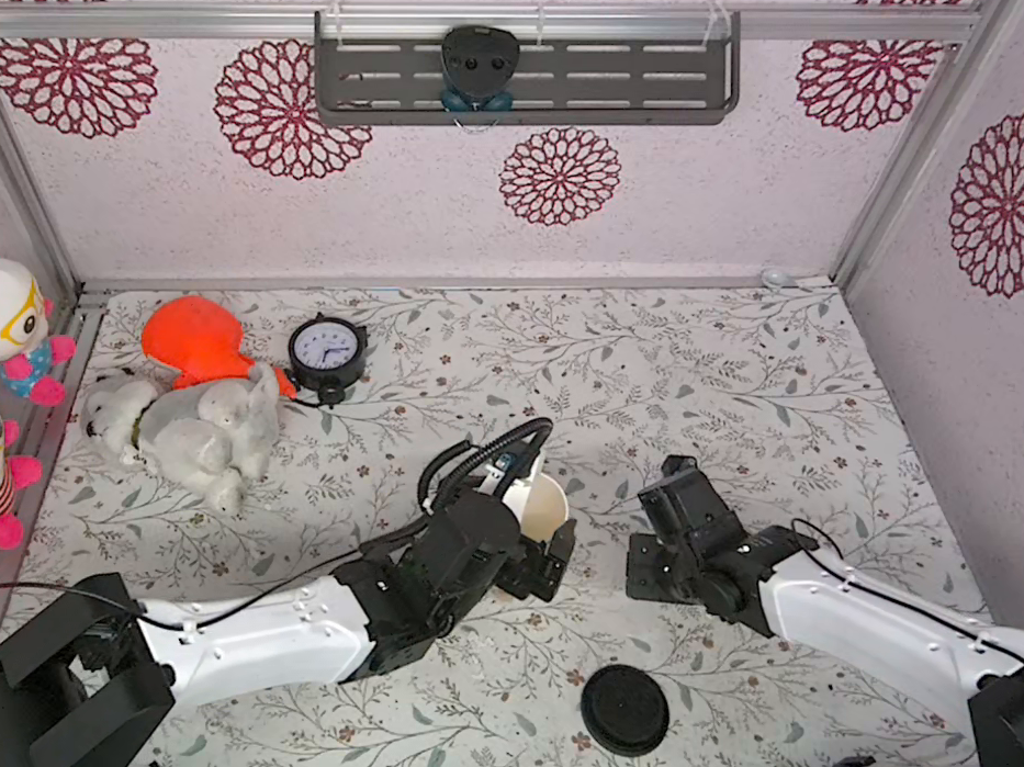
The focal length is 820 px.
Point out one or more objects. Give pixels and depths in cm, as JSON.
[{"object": "black cup lid", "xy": [625, 707], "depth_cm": 83.8}, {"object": "black alarm clock", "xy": [328, 353], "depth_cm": 111.8}, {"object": "plush doll blue dress", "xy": [4, 314], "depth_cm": 95.8}, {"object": "orange plastic toy", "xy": [200, 337], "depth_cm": 108.1}]
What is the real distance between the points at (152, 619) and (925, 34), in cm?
106.1
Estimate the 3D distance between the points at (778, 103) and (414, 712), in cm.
86.9
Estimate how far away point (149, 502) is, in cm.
100.8
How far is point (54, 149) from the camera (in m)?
1.10
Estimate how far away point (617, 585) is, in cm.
93.6
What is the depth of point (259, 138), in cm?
109.6
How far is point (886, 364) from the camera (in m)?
1.18
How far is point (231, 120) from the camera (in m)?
1.07
